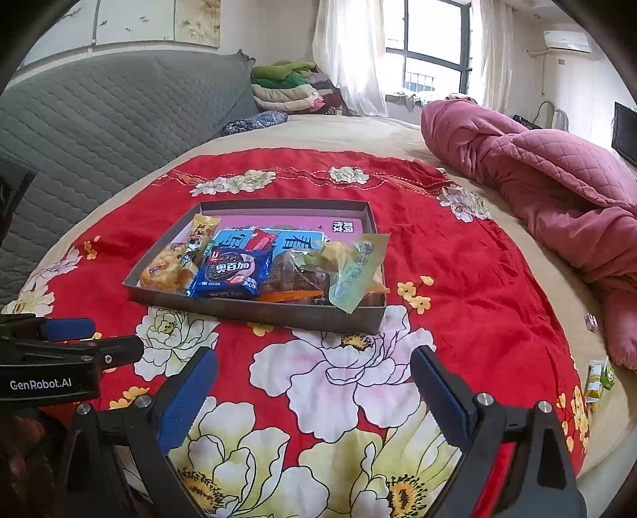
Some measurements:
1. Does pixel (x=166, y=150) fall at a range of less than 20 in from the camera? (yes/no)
no
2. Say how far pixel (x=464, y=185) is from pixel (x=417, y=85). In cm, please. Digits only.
321.1
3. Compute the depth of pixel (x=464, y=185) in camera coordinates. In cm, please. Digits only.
57.2
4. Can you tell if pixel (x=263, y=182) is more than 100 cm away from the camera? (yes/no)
no
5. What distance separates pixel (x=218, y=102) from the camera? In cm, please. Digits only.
106.0
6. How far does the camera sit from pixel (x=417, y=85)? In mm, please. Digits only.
2411
